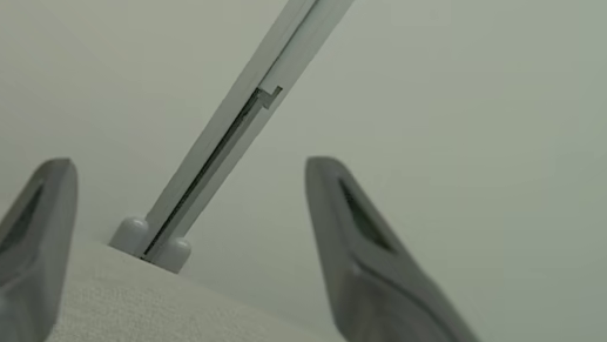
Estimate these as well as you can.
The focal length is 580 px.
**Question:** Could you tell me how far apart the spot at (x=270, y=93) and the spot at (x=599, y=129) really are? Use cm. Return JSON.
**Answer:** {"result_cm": 50}

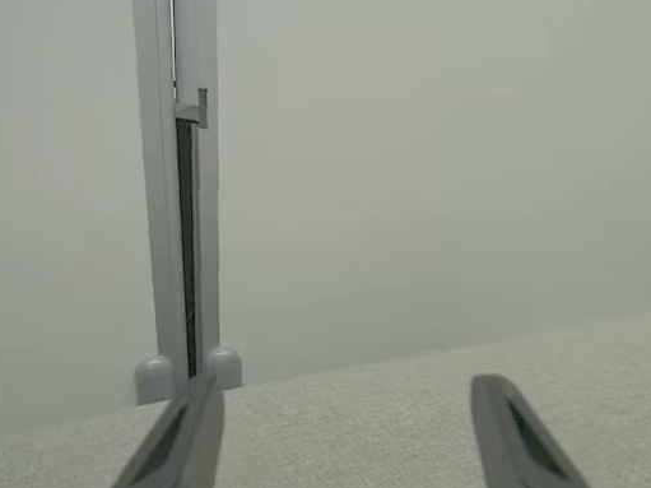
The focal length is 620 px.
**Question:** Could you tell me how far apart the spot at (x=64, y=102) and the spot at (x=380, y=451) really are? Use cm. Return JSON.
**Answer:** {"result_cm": 42}

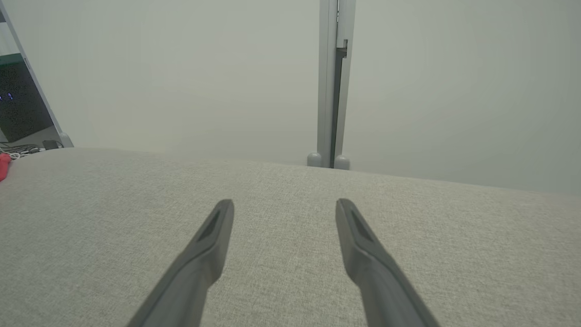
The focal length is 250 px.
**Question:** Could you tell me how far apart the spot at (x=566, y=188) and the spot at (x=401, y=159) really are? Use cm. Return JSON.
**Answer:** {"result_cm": 34}

